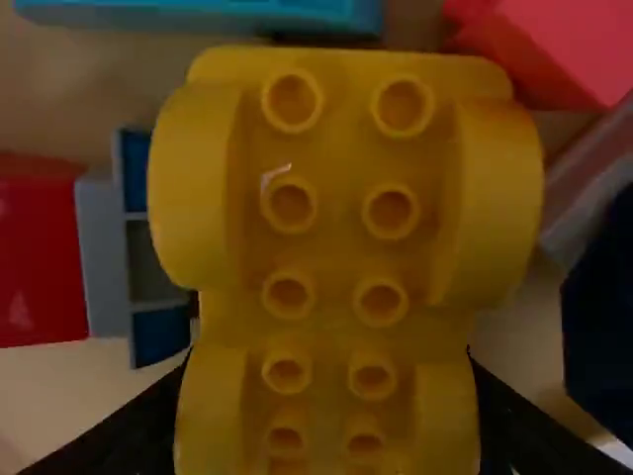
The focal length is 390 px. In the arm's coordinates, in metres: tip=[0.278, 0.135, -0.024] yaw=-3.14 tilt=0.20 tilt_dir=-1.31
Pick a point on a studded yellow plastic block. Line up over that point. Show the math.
Studded yellow plastic block: at (336, 242)
Going straight down, the gripper lands at: (326, 381)
Gap right in the image ≈ 0.002 m
Gap up in the image ≈ 0.040 m
Image right, in the arm's axes = (cos(yaw), sin(yaw)) = (cos(-3.14), sin(-3.14)) = (-1.000, -0.002)
Image up, in the arm's axes = (-sin(yaw), cos(yaw)) = (0.002, -1.000)
Move = gap right · image right + gap up · image up = 0.002 · (-1.000, -0.002) + 0.040 · (0.002, -1.000) = (-0.002, -0.040) m
Target = tip + move = (0.278, 0.135) + (-0.002, -0.040) = (0.276, 0.095) m
Length of the move = √((-0.002)² + (-0.040)²) = 0.040 m
Already lined up (within 0.02 m)? 0.040 ≥ 0.02, so no
